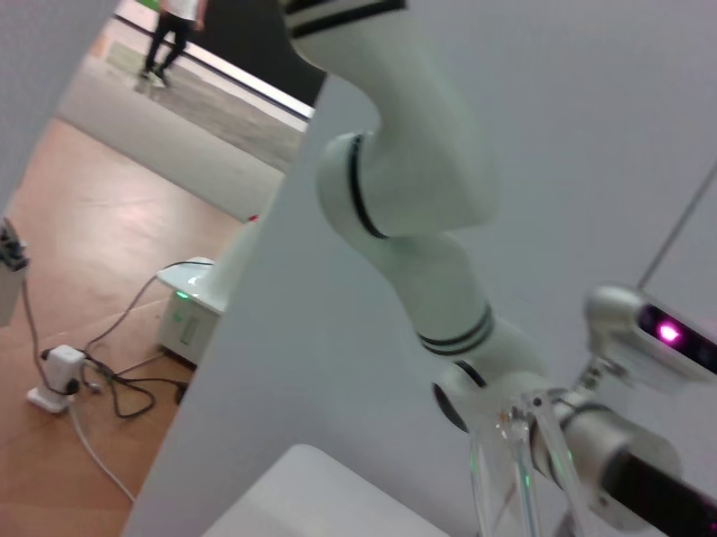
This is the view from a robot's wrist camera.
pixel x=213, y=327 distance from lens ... 2.1 meters
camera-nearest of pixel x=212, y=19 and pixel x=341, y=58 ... Pixel x=341, y=58
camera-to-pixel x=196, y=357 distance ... 2.1 meters
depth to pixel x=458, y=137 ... 0.4 meters
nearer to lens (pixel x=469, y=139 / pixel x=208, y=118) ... Pixel x=469, y=139
